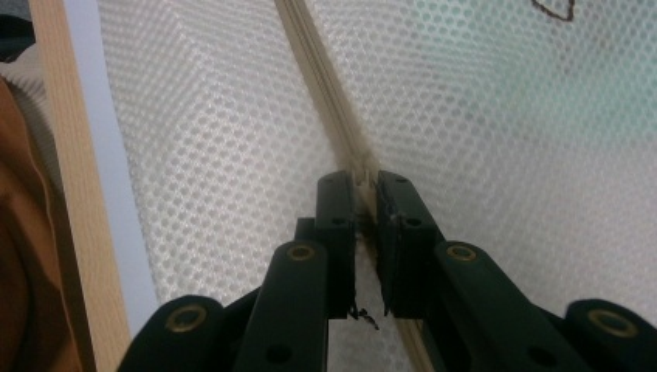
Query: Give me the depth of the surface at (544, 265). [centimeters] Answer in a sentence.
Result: Along the camera's viewing axis, the surface at (544, 265) is 9.9 cm out.
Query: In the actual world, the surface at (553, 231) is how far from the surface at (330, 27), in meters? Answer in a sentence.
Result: The Euclidean distance from the surface at (553, 231) to the surface at (330, 27) measures 0.107 m.
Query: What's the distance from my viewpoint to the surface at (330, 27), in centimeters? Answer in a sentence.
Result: The surface at (330, 27) has a depth from the camera of 13.3 cm.
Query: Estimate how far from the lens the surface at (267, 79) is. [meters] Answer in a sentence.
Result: Relative to the camera, the surface at (267, 79) sits at a depth of 0.123 m.
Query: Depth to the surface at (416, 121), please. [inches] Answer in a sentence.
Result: Along the camera's viewing axis, the surface at (416, 121) is 4.5 in out.
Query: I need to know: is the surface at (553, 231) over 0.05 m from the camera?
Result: Yes.
